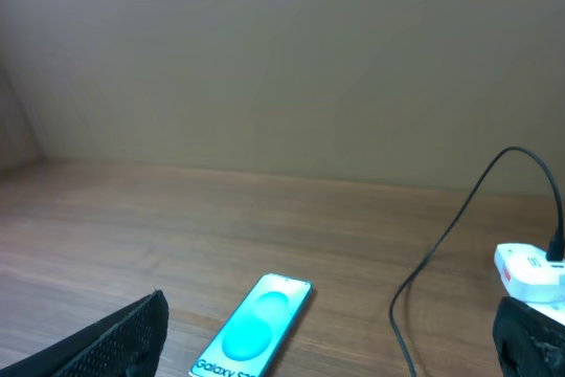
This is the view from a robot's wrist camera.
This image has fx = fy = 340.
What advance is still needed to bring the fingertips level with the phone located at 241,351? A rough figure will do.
The phone located at 241,351: 16 centimetres.
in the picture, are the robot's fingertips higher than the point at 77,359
Yes.
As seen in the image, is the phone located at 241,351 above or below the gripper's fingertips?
In the image, the phone located at 241,351 is below the gripper's fingertips.
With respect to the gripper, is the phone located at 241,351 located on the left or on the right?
My answer: left.
